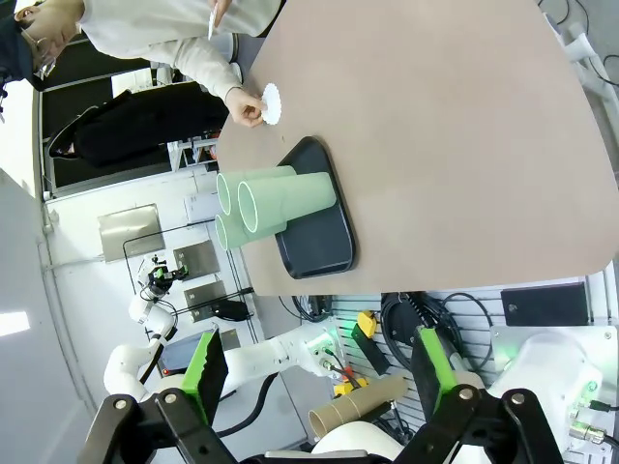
> distance camera the tray at (319,233)
In m, please.
0.71 m
> Now find how far the tray at (319,233) is from point (74,183). In m, please.
4.40 m
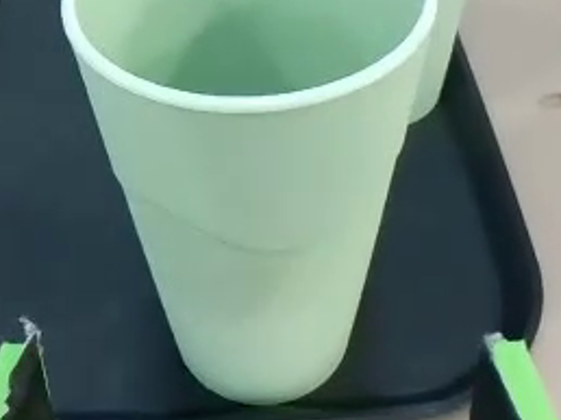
> distance camera point (283,125)
In m, please.
0.15 m
> Now find how far point (507,388) is from point (283,125). In m, please.
0.07 m
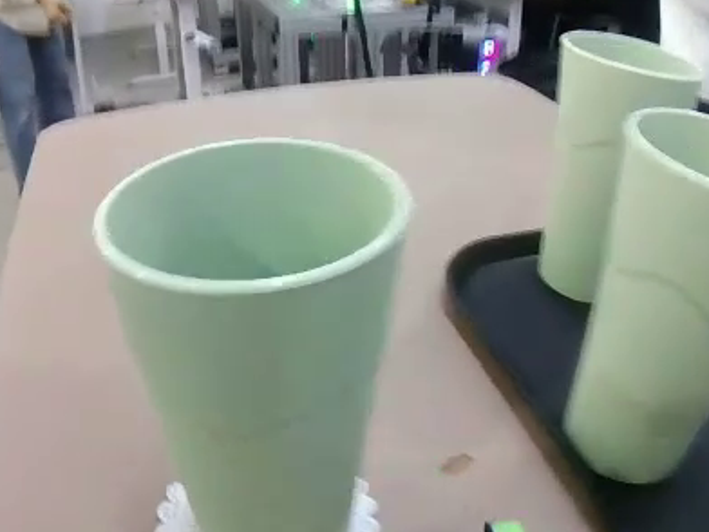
> distance camera point (163,460)
In m, please.
0.30 m
> Now find how far point (568,20) is from point (375,174). In m, please.
2.66 m
